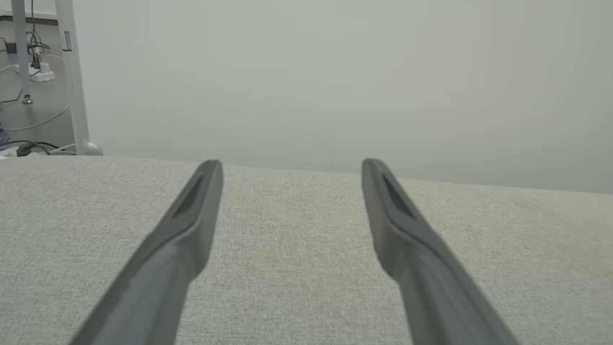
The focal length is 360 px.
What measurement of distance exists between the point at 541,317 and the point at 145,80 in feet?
2.08

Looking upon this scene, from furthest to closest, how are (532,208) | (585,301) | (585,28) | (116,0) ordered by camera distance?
1. (585,28)
2. (116,0)
3. (532,208)
4. (585,301)

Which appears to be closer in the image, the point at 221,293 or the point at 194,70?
the point at 221,293

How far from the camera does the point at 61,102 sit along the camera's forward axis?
4.485ft

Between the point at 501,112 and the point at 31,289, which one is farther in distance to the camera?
the point at 501,112

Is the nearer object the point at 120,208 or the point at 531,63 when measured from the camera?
the point at 120,208

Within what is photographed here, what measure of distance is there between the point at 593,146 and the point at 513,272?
1.945 ft

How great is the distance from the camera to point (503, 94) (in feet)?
2.21

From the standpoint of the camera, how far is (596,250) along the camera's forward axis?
39.9 cm

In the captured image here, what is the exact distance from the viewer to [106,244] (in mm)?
290

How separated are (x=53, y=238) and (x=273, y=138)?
0.45 meters

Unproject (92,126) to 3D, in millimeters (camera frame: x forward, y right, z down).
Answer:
(645, -418, -89)

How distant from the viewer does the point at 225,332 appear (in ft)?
0.79

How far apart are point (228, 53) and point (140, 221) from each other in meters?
0.37

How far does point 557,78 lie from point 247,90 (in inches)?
22.57

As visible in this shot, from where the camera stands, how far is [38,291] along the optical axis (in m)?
0.24

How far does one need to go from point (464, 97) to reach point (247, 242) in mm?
535

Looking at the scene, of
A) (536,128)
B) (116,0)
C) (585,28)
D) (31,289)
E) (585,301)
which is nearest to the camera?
(31,289)

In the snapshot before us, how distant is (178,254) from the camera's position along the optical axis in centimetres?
7.4

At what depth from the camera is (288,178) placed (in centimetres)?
44.1

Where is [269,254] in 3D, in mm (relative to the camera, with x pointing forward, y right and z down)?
(310, -33, 71)

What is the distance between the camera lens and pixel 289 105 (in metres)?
0.65

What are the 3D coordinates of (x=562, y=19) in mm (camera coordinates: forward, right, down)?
(608, 438, -261)
